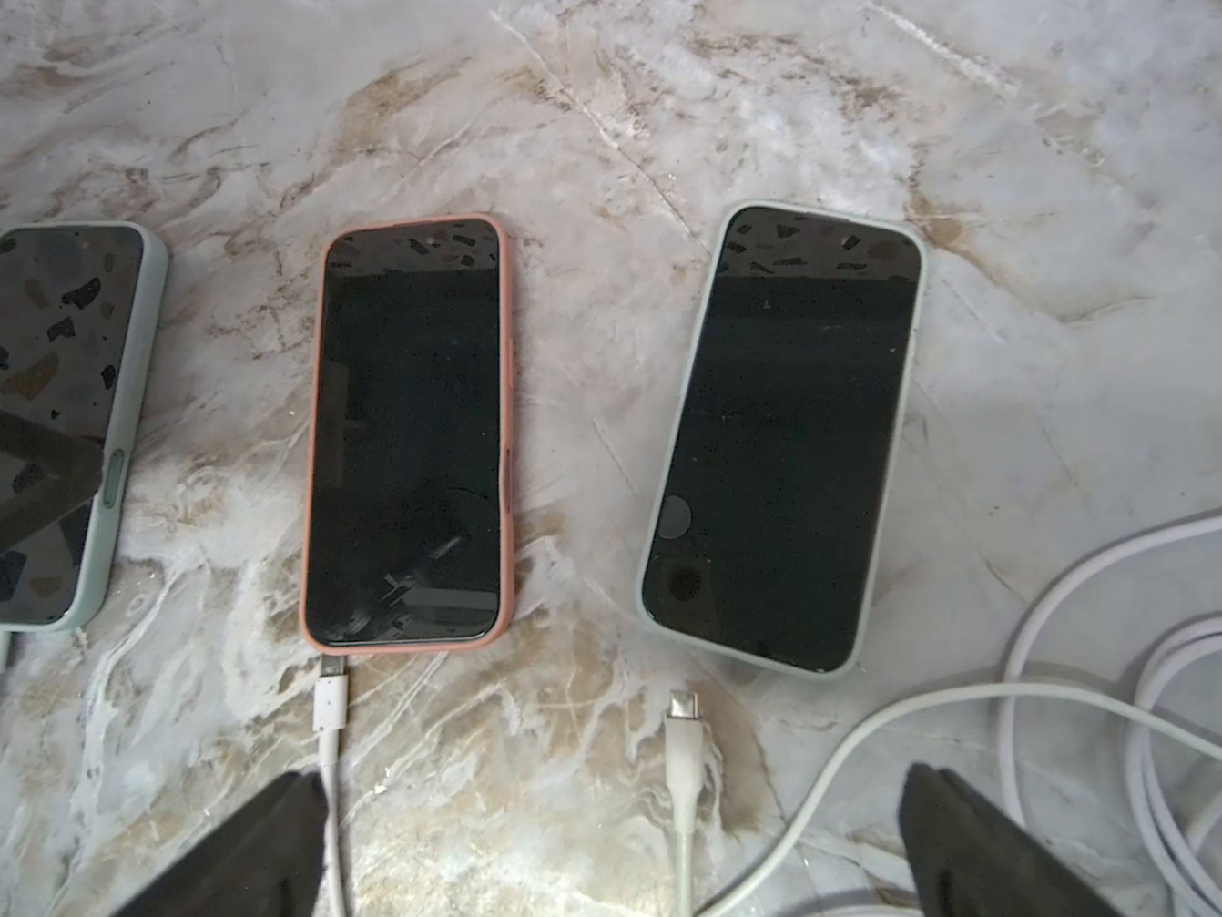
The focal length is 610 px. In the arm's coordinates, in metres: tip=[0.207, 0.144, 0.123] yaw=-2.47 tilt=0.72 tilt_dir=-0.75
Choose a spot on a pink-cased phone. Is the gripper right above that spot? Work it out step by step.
Pink-cased phone: pixel (509, 595)
Going straight down, the gripper lands at: (664, 706)
Gap right in the picture ≈ -0.052 m
Gap up in the picture ≈ 0.032 m
Picture right, in the arm's axes = (cos(yaw), sin(yaw)) = (cos(-2.47), sin(-2.47)) = (-0.783, -0.622)
Picture up, in the arm's axes = (-sin(yaw), cos(yaw)) = (0.622, -0.783)
Move = gap right × picture right + gap up × picture up = -0.052 × (-0.783, -0.622) + 0.032 × (0.622, -0.783) = (0.061, 0.007) m
Goal = tip + move = (0.207, 0.144) + (0.061, 0.007) = (0.268, 0.151) m
Distance to move = √(0.061² + 0.007²) = 0.061 m
Lined up (within 0.02 m)? 0.061 ≥ 0.02, so no
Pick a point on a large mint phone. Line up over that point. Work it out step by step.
Large mint phone: pixel (72, 290)
Going straight down, the gripper lands at: (664, 706)
Gap right in the picture ≈ -0.232 m
Gap up in the picture ≈ 0.139 m
Picture right, in the arm's axes = (cos(yaw), sin(yaw)) = (cos(-2.47), sin(-2.47)) = (-0.783, -0.622)
Picture up, in the arm's axes = (-sin(yaw), cos(yaw)) = (0.622, -0.783)
Move = gap right × picture right + gap up × picture up = -0.232 × (-0.783, -0.622) + 0.139 × (0.622, -0.783) = (0.268, 0.035) m
Goal = tip + move = (0.207, 0.144) + (0.268, 0.035) = (0.475, 0.179) m
Distance to move = √(0.268² + 0.035²) = 0.270 m
Already lined up (within 0.02 m)? 0.270 ≥ 0.02, so no
